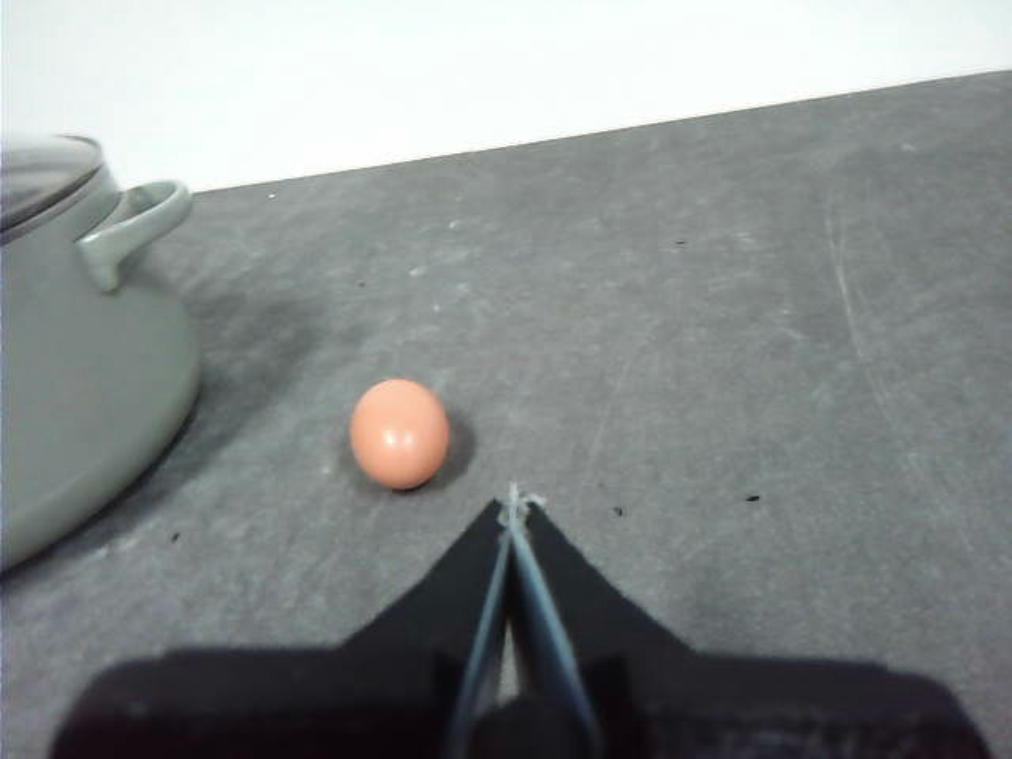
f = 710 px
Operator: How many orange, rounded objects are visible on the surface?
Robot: One.
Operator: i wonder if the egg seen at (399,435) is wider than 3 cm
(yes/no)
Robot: Yes
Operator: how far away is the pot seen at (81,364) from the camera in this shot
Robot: 29.8 cm
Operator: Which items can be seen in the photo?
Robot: A lidded pot, an orange egg-shaped object, a grey surface, and a gripper.
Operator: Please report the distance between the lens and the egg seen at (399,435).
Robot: 29.6 cm
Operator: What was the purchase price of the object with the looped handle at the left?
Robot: The photo cannot show that.
